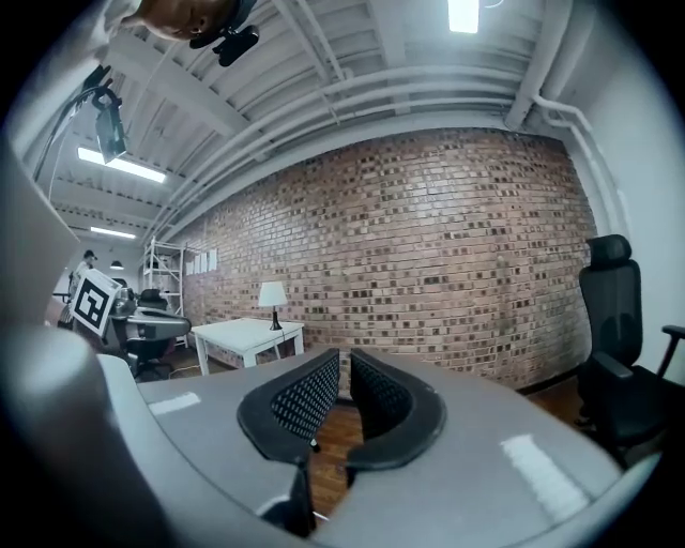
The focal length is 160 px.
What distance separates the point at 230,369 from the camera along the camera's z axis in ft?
5.444

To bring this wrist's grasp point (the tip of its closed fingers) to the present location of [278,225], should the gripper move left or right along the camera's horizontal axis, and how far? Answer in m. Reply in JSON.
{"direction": "left", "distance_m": 0.652}

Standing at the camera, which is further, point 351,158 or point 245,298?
point 245,298

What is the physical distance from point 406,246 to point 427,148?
36.16 inches

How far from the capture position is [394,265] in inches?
44.89

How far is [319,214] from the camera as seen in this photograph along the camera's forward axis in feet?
4.504

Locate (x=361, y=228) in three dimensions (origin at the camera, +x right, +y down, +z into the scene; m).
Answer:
(0.129, -0.327, 1.241)

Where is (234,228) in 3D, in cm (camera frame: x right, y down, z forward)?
(-137.7, -52.2, 176.5)

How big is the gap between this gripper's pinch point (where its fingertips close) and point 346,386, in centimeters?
141.4

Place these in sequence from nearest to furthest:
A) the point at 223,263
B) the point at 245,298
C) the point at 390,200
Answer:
the point at 390,200 < the point at 245,298 < the point at 223,263

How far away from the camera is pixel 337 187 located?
52.70 inches

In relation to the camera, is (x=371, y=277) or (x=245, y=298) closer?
(x=371, y=277)

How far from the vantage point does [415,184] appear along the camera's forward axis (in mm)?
1123

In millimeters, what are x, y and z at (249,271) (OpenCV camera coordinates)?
(-1029, 13, 1605)

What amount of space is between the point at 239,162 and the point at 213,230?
1053mm

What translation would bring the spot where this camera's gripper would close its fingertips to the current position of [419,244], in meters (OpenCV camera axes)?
(0.541, -0.237, 0.988)

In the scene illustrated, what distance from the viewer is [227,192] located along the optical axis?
75.04 inches

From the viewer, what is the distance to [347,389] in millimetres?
1171

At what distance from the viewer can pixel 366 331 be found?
1.168 m

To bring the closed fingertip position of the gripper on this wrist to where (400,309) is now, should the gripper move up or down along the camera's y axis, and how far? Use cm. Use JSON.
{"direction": "down", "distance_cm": 23.2}

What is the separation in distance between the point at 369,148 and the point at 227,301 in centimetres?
229.8

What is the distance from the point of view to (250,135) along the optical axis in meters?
1.473

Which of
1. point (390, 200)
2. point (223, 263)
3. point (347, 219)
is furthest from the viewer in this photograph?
point (223, 263)

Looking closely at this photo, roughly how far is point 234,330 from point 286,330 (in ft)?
1.410

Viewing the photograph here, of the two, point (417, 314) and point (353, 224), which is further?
point (353, 224)

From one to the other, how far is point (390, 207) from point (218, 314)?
2352mm

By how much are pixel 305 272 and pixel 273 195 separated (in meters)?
0.968
